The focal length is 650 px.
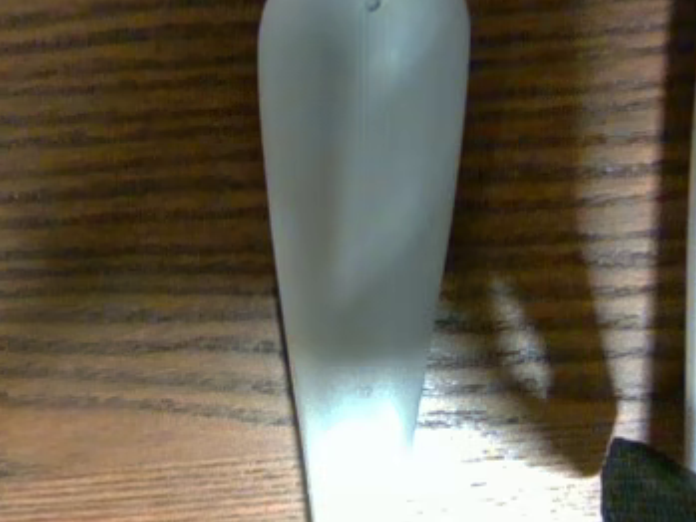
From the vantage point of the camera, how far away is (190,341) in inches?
3.39

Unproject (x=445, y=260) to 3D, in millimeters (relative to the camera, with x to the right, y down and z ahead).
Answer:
(12, 0, 87)

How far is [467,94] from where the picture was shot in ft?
0.256

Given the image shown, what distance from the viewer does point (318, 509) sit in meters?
0.100

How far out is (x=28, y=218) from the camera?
0.075 m

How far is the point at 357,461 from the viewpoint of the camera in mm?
95

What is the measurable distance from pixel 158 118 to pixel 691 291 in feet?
0.232

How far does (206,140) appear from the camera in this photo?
0.244 ft

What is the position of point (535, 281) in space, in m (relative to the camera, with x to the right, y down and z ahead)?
(0.025, 0.003, 0.091)

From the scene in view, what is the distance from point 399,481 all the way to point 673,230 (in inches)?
2.04

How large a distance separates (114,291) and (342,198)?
0.105ft

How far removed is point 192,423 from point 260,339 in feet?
0.056

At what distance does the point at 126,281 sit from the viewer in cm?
8.1

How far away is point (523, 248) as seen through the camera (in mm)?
88

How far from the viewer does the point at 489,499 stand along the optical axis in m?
0.108

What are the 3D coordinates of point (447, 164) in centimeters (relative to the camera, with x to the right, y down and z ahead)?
(1.1, -1.1, 7.8)

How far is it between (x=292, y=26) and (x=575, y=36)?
33 mm

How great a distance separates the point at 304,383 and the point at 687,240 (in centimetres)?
5.2
